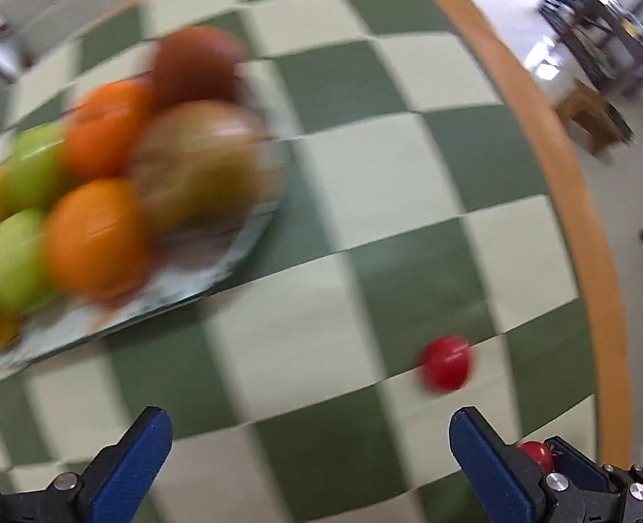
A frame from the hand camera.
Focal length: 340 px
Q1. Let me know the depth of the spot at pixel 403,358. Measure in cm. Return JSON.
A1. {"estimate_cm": 18.8}

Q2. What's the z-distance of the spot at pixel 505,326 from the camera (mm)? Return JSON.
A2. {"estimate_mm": 194}

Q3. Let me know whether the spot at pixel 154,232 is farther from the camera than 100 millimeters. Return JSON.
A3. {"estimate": true}

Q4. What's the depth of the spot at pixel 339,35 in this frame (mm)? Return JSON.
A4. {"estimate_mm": 223}

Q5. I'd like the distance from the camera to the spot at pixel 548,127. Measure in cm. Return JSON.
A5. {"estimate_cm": 21.7}

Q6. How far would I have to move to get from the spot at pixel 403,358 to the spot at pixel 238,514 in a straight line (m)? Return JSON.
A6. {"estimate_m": 0.147}

